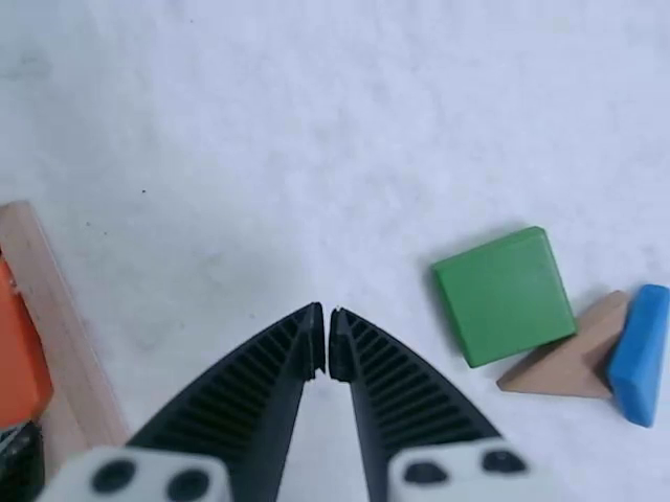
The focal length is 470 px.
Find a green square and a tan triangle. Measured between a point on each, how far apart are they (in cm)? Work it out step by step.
Green square: pixel (503, 296), depth ≈ 15.4 cm
Tan triangle: pixel (571, 361), depth ≈ 16.0 cm
Offset in the image plane ≈ 3.3 cm
Depth offset = 16.0 − 15.4 = 0.6 cm
Straight-line distance = √(offset in the image plane² + depth offset²) = √(3.3² + 0.6²) = 3.4 cm
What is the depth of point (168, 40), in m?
0.155
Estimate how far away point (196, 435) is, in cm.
8.7
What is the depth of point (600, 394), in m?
0.161
